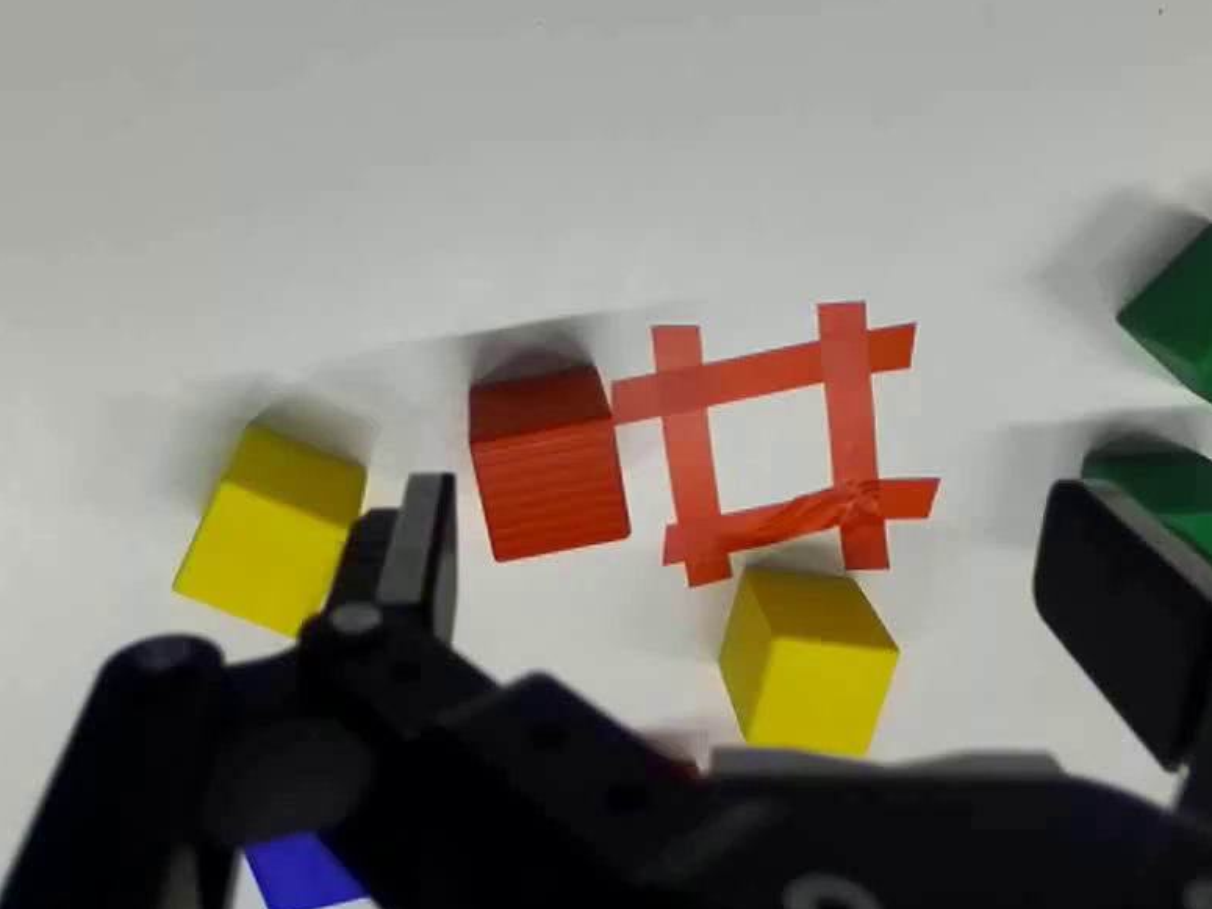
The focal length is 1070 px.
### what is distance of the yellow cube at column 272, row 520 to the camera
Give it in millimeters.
Approx. 366mm.

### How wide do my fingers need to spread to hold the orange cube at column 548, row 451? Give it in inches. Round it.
Approx. 2in.

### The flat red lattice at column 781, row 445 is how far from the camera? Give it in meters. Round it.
Approx. 0.42m.

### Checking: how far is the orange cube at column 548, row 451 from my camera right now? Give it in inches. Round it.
Approx. 14in.

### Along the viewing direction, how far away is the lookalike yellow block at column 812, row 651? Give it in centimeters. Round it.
Approx. 40cm.

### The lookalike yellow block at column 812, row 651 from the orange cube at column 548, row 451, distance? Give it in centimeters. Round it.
Approx. 13cm.

